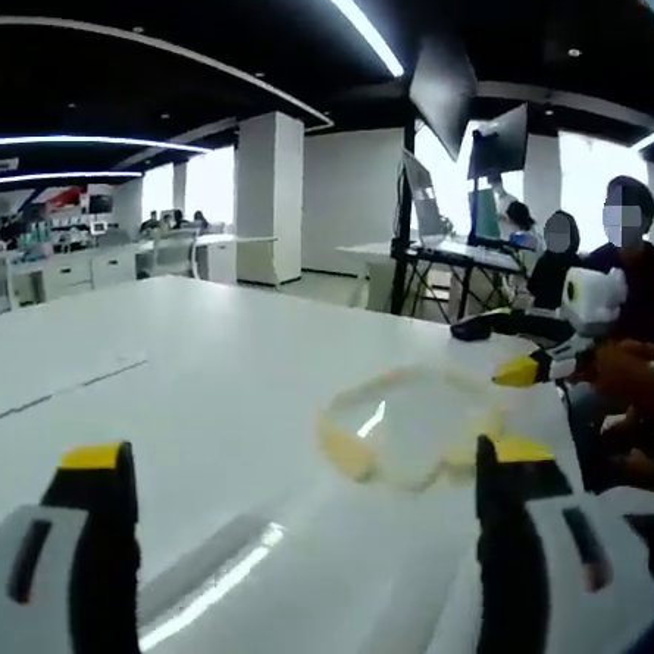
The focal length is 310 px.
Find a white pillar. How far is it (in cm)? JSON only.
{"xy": [269, 169], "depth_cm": 427.3}
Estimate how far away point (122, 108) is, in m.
3.128
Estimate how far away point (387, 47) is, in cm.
201.3
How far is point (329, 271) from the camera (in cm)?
526.0
